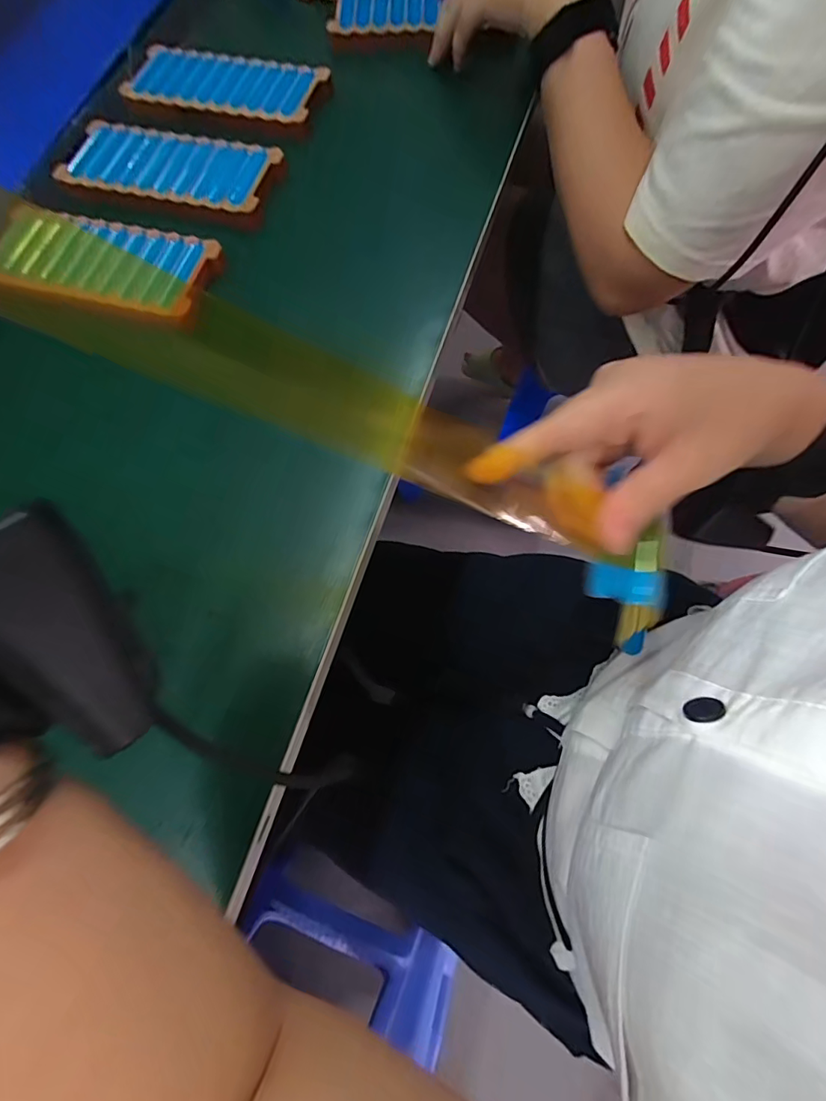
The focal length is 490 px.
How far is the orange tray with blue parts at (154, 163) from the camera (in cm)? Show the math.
Edge pixels: (54, 169), (260, 201)
Real span ≈ 17.1 cm
Apparent span = √((260 − 54)² + (201 − 169)²) = 208 px
Depth = focal length × real span ÷ apparent span = 490 × 17.1 ÷ 208 = 40.3 cm
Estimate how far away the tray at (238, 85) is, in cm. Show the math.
Edge pixels: (135, 73), (313, 97)
Real span ≈ 16.1 cm
Apparent span = √((313 − 135)² + (97 − 73)²) = 180 px
Depth = focal length × real span ÷ apparent span = 490 × 16.1 ÷ 180 = 43.8 cm
